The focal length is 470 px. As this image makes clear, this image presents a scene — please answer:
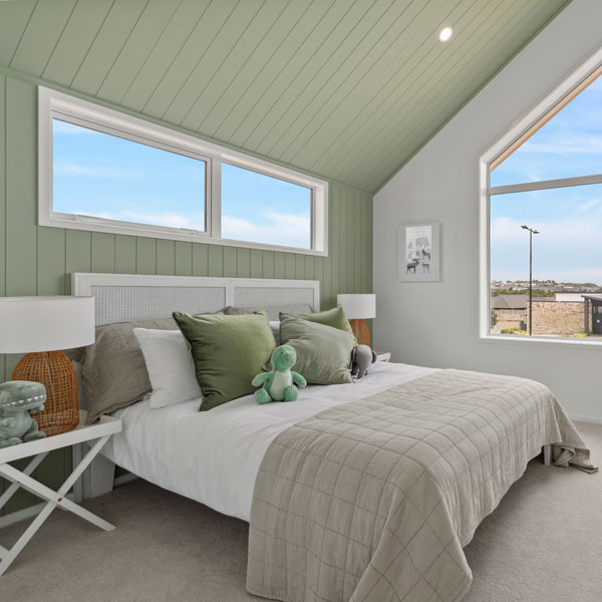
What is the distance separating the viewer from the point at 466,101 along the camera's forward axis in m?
4.30

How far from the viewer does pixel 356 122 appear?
383 cm

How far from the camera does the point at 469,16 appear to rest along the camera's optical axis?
3359 mm

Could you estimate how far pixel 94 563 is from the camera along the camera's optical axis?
1868 mm

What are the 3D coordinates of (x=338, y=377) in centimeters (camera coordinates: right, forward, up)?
(22, 271, -44)

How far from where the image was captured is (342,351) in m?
2.84

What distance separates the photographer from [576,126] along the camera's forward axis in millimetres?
4023

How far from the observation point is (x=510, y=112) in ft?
13.5

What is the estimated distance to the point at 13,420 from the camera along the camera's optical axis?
180 cm

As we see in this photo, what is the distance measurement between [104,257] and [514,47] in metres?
3.73

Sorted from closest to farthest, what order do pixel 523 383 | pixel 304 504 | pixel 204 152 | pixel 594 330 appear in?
pixel 304 504 < pixel 523 383 < pixel 204 152 < pixel 594 330

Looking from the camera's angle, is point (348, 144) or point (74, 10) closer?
point (74, 10)

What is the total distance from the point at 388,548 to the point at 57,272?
199cm

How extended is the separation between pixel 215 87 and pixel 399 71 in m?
1.51

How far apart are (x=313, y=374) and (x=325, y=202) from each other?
80.7 inches

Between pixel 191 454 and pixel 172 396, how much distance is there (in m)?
0.39

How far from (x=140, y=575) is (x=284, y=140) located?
292 cm

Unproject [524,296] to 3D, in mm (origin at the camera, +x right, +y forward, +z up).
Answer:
(2020, 4258, 41)

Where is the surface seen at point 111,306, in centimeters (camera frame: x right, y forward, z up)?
(-103, 255, -3)

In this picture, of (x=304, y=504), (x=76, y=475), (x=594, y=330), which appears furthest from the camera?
(x=594, y=330)

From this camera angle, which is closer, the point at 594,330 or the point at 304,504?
the point at 304,504

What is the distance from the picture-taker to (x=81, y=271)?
247cm

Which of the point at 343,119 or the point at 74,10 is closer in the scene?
the point at 74,10
